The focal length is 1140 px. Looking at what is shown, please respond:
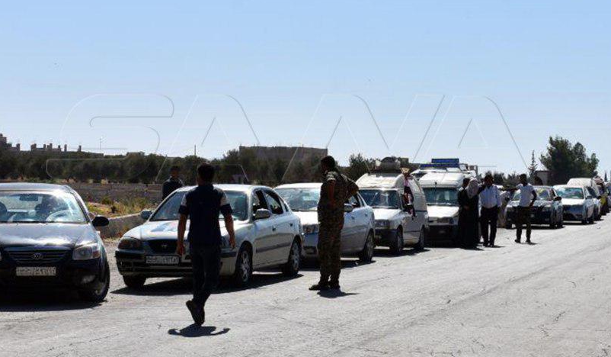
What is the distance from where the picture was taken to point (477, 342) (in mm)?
11144

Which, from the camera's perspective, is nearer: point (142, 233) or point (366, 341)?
point (366, 341)

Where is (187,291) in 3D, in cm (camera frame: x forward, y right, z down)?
(1675, -175, 167)

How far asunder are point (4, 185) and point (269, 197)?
4835 millimetres

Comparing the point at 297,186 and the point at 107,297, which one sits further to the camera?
the point at 297,186

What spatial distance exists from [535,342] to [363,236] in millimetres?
12248

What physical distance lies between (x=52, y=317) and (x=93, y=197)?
157 feet

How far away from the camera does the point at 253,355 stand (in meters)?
10.1

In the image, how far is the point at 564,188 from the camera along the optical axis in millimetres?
51137

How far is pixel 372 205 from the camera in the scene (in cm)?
2750

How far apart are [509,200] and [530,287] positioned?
26171 mm

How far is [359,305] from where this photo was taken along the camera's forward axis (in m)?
14.6

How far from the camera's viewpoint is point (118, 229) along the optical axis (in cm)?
2925

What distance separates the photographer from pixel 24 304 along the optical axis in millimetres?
14776

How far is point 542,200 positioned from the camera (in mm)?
43669

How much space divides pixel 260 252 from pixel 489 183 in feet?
46.0

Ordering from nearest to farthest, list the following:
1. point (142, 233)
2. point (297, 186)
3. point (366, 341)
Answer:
point (366, 341)
point (142, 233)
point (297, 186)

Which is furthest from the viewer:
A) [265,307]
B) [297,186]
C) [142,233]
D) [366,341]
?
[297,186]

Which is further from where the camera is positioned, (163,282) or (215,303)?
(163,282)

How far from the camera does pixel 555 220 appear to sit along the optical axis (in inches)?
1717

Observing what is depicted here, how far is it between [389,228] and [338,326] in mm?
14061

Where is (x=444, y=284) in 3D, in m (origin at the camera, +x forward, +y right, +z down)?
(17.83, 2.18, 1.65)

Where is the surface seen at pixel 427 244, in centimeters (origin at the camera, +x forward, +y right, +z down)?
(3220, 346, 186)
